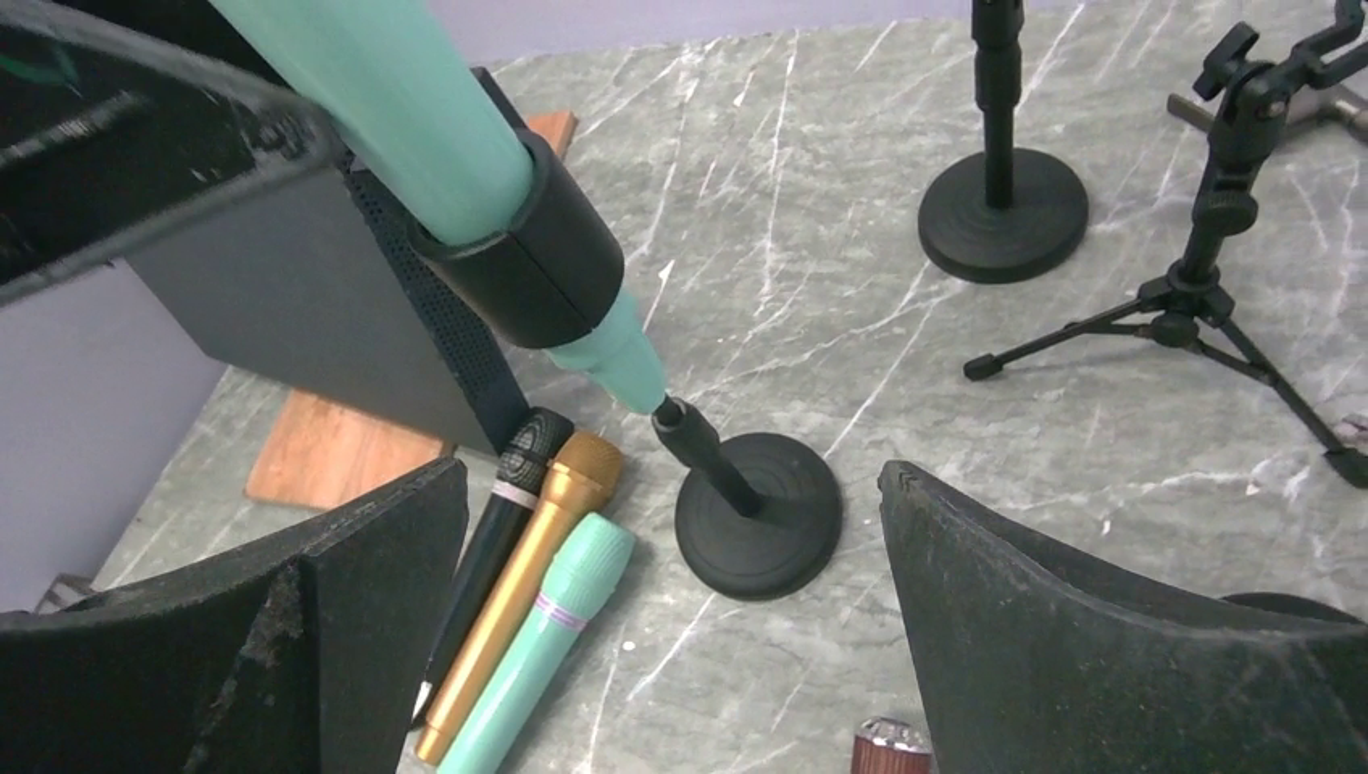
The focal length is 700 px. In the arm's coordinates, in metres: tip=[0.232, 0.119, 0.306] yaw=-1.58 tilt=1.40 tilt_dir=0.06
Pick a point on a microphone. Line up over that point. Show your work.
Microphone: at (586, 468)
Spot straight below the gripper: (886, 662)
Gap right in the picture ≈ -0.176 m
Gap up in the picture ≈ 0.126 m
Picture right, in the arm's axes = (cos(yaw), sin(yaw)) = (cos(-1.58), sin(-1.58)) = (-0.009, -1.000)
Picture up, in the arm's axes = (-sin(yaw), cos(yaw)) = (1.000, -0.009)
Move = gap right * picture right + gap up * picture up = -0.176 * (-0.009, -1.000) + 0.126 * (1.000, -0.009) = (0.128, 0.175) m
New position = tip + move = (0.232, 0.119) + (0.128, 0.175) = (0.360, 0.294) m
Distance to move = sqrt(0.128^2 + 0.175^2) = 0.217 m
Lined up before moving (within 0.02 m)? 0.217 >= 0.02, so no
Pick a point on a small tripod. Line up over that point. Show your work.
Small tripod: at (1184, 294)
Spot straight below the gripper: (886, 662)
Gap right in the picture ≈ 0.182 m
Gap up in the picture ≈ 0.156 m
Picture right, in the arm's axes = (cos(yaw), sin(yaw)) = (cos(-1.58), sin(-1.58)) = (-0.009, -1.000)
Picture up, in the arm's axes = (-sin(yaw), cos(yaw)) = (1.000, -0.009)
Move = gap right * picture right + gap up * picture up = 0.182 * (-0.009, -1.000) + 0.156 * (1.000, -0.009) = (0.154, -0.183) m
New position = tip + move = (0.232, 0.119) + (0.154, -0.183) = (0.386, -0.064) m
Distance to move = sqrt(0.154^2 + (-0.183)^2) = 0.239 m
Lined up before moving (within 0.02 m)? 0.239 >= 0.02, so no
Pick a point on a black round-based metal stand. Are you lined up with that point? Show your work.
Black round-based metal stand: at (994, 245)
Spot straight below the gripper: (886, 662)
Gap right in the picture ≈ 0.108 m
Gap up in the picture ≈ 0.252 m
Picture right, in the arm's axes = (cos(yaw), sin(yaw)) = (cos(-1.58), sin(-1.58)) = (-0.009, -1.000)
Picture up, in the arm's axes = (-sin(yaw), cos(yaw)) = (1.000, -0.009)
Move = gap right * picture right + gap up * picture up = 0.108 * (-0.009, -1.000) + 0.252 * (1.000, -0.009) = (0.251, -0.110) m
New position = tip + move = (0.232, 0.119) + (0.251, -0.110) = (0.483, 0.009) m
Distance to move = sqrt(0.251^2 + (-0.110)^2) = 0.274 m
Lined up (within 0.02 m)? 0.274 >= 0.02, so no
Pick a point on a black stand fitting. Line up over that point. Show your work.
Black stand fitting: at (757, 508)
Spot straight below the gripper: (886, 662)
Gap right in the picture ≈ -0.065 m
Gap up in the picture ≈ 0.091 m
Picture right, in the arm's axes = (cos(yaw), sin(yaw)) = (cos(-1.58), sin(-1.58)) = (-0.009, -1.000)
Picture up, in the arm's axes = (-sin(yaw), cos(yaw)) = (1.000, -0.009)
Move = gap right * picture right + gap up * picture up = -0.065 * (-0.009, -1.000) + 0.091 * (1.000, -0.009) = (0.092, 0.064) m
New position = tip + move = (0.232, 0.119) + (0.092, 0.064) = (0.324, 0.183) m
Distance to move = sqrt(0.092^2 + 0.064^2) = 0.112 m
Lined up before moving (within 0.02 m)? 0.112 >= 0.02, so no
